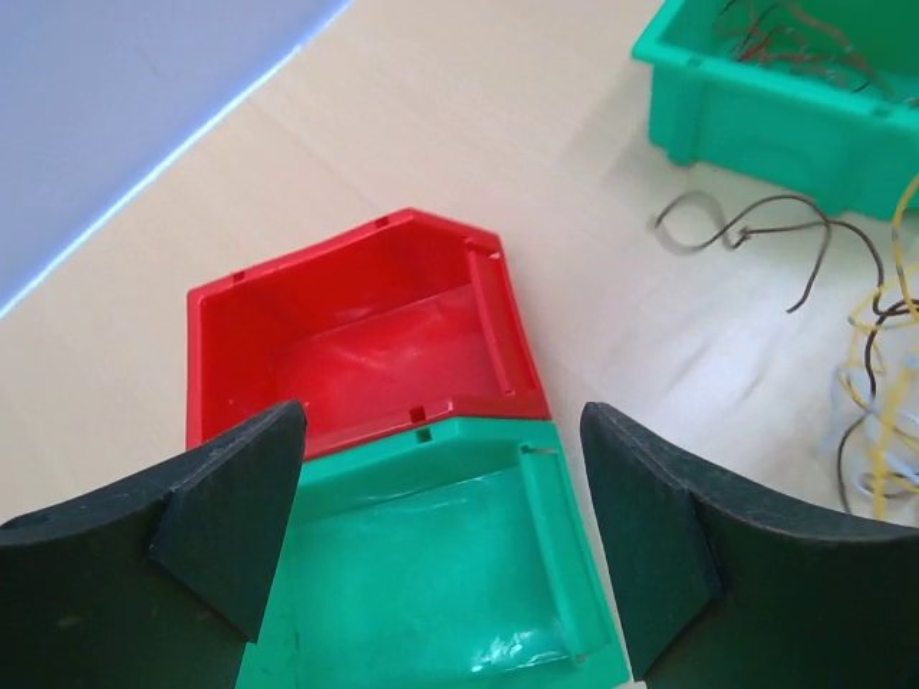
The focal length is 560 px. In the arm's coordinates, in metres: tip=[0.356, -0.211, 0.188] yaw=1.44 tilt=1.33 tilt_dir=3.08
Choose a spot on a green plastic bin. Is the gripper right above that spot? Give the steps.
Green plastic bin: at (438, 567)
Where the gripper would land: (525, 499)
Error right in the image ≈ -0.055 m
Error up in the image ≈ -0.026 m
Image right, in the arm's axes = (cos(yaw), sin(yaw)) = (cos(1.44), sin(1.44)) = (0.130, 0.991)
Image up, in the arm's axes = (-sin(yaw), cos(yaw)) = (-0.991, 0.130)
Move = error right × image right + error up × image up = -0.055 × (0.130, 0.991) + (-0.026) × (-0.991, 0.130) = (0.019, -0.058) m
Target = tip + move = (0.356, -0.211) + (0.019, -0.058) = (0.375, -0.269) m
Length of the move = √(0.019² + (-0.058)²) = 0.061 m
Lined up (within 0.02 m)? 0.061 ≥ 0.02, so no
